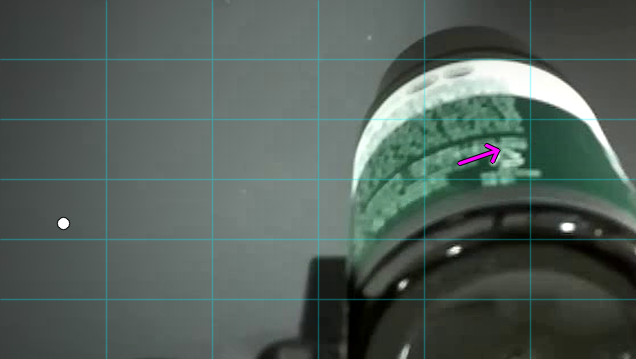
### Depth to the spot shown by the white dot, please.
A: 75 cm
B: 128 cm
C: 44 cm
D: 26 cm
C

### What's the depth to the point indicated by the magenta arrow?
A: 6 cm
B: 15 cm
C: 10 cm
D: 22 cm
B

